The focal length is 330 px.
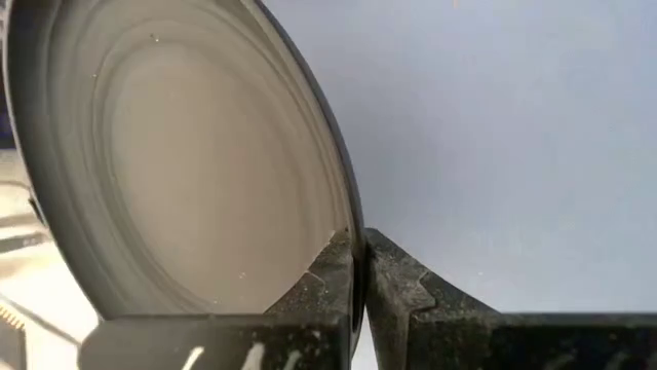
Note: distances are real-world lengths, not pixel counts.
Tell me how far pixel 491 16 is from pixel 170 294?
20.5cm

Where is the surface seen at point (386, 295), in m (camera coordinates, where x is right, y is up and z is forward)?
(0.012, -0.024, 0.075)

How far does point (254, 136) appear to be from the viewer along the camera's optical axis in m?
0.126

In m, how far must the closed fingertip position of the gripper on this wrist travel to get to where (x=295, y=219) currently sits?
0.030

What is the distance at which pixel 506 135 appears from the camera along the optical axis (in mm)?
155

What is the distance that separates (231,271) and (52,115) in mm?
122

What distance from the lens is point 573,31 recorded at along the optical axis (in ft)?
0.455

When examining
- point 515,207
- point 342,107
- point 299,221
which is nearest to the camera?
point 299,221

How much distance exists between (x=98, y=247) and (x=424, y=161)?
0.593ft

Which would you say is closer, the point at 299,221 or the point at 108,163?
the point at 299,221

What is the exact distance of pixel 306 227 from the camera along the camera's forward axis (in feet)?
0.410

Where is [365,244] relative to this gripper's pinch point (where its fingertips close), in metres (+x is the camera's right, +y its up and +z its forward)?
(-0.001, 0.004, -0.018)

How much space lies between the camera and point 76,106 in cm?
16.4

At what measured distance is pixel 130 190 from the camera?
0.544 feet

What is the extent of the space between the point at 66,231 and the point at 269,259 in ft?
0.401

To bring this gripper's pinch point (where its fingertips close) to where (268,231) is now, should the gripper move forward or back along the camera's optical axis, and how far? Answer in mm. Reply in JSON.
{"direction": "forward", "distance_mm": 24}

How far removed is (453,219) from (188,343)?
156 millimetres

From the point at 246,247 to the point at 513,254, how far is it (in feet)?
0.415

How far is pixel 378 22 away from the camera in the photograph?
0.570ft

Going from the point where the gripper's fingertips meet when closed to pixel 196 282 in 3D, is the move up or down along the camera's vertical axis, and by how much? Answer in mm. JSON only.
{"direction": "down", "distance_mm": 26}

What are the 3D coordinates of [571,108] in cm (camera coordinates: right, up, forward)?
(10.4, 3.5, 14.3)

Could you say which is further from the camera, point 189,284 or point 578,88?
point 189,284

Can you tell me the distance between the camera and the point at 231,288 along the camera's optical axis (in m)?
0.149

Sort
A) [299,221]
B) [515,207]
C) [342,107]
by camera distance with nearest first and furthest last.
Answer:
[299,221], [515,207], [342,107]

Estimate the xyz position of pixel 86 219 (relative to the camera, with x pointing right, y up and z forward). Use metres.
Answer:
(-0.132, -0.017, 0.177)

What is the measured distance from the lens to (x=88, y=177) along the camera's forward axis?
17.4 cm
